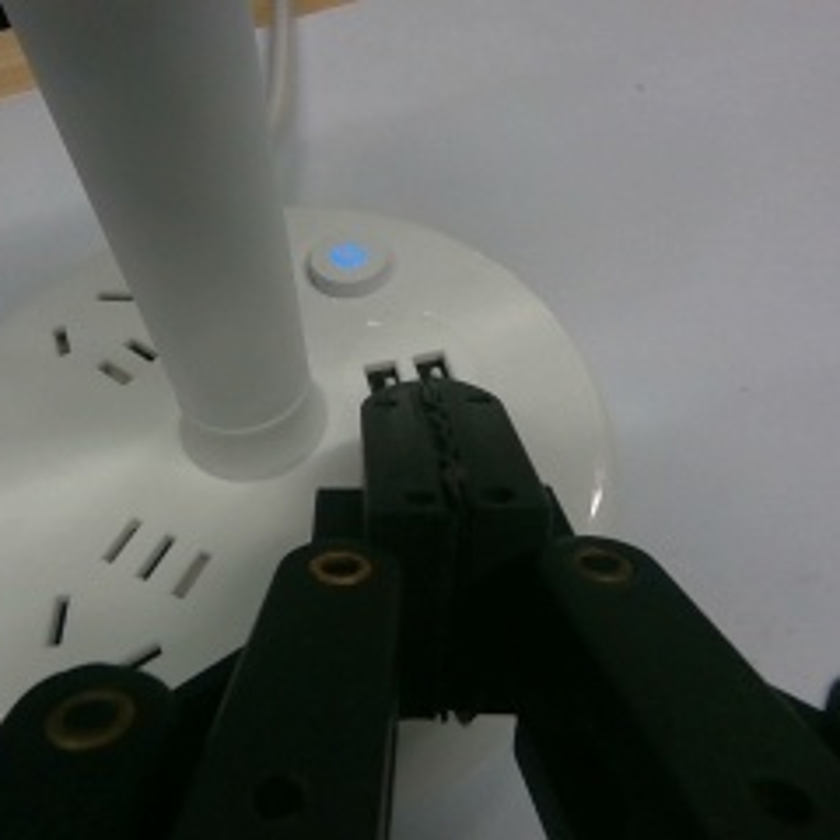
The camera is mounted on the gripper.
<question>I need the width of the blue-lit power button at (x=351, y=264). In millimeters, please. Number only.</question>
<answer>15</answer>
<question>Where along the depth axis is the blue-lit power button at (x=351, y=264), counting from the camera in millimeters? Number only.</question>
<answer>145</answer>
